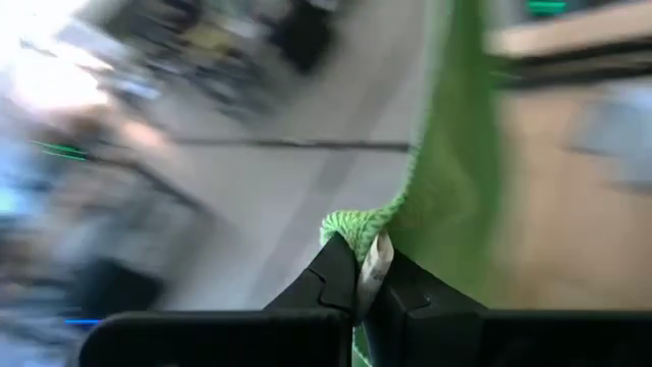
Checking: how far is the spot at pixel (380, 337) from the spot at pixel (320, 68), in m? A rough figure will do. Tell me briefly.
roughly 3.7 meters
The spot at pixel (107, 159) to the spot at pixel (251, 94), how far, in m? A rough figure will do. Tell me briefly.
roughly 1.6 meters
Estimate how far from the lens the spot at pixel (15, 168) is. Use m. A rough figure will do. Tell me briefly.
About 2.9 meters.
